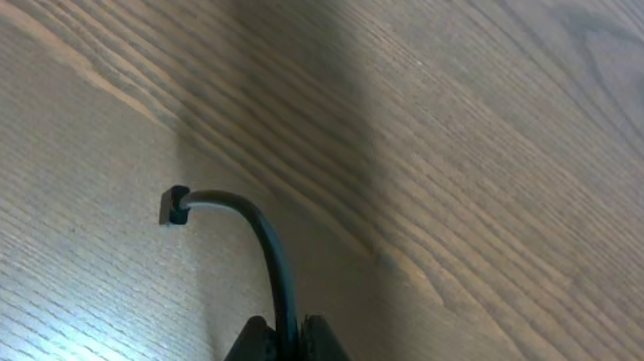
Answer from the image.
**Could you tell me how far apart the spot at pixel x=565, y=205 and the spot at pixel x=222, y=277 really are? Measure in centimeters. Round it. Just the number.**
26

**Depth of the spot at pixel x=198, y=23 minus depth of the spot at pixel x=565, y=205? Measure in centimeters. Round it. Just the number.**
-9

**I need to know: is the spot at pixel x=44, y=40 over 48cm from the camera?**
nope

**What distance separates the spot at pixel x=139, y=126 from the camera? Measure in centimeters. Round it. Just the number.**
24

